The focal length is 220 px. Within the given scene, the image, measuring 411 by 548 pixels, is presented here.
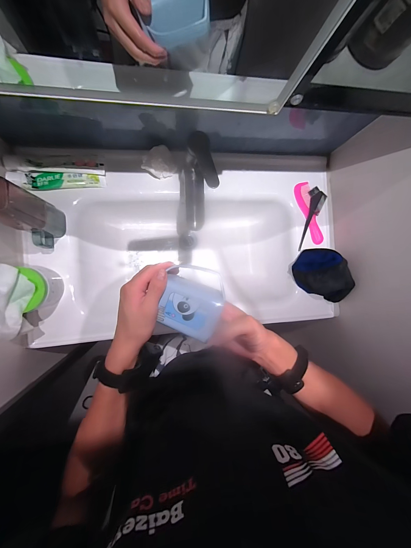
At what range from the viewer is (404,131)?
1.431 feet

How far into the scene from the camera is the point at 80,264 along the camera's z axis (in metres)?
0.56

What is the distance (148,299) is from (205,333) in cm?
9.5

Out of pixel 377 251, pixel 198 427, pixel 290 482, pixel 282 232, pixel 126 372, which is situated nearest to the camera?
pixel 290 482

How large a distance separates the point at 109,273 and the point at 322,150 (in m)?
0.67

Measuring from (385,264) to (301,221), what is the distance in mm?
225

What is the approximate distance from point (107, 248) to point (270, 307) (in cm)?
52.3

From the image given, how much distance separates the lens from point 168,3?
0.33 m

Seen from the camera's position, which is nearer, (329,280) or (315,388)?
(315,388)

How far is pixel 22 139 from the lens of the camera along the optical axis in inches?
19.37

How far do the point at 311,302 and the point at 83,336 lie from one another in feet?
2.05

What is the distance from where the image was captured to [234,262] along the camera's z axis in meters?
0.74

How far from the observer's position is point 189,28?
34.6cm

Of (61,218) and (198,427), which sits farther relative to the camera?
(61,218)

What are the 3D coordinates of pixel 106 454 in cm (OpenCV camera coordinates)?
(-14.5, 26.4, 32.8)

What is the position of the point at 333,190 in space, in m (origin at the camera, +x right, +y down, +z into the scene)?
(0.358, -0.235, 0.629)

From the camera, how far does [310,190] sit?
640mm

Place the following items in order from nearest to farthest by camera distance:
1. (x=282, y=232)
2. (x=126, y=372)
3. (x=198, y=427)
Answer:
(x=126, y=372)
(x=198, y=427)
(x=282, y=232)

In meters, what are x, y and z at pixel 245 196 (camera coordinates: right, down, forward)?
(0.121, -0.234, 0.683)

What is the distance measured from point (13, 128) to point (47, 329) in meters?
0.43

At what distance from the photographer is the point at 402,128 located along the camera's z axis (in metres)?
0.44

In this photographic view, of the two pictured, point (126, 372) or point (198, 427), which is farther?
point (198, 427)

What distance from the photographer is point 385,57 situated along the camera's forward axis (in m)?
0.26
